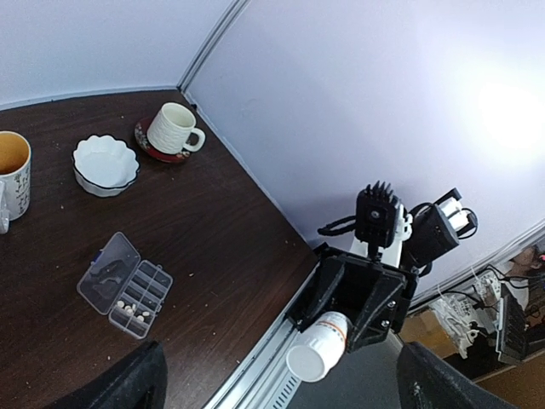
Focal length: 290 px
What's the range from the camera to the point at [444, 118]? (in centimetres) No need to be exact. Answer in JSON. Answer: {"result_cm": 60}
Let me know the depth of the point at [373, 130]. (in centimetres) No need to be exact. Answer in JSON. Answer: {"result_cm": 69}
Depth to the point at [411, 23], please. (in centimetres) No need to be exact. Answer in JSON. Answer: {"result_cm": 55}
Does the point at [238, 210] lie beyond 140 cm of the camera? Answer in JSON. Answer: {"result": false}
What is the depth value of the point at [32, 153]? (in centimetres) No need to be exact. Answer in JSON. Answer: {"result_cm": 40}
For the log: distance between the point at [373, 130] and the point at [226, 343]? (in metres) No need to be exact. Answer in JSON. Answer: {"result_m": 0.60}
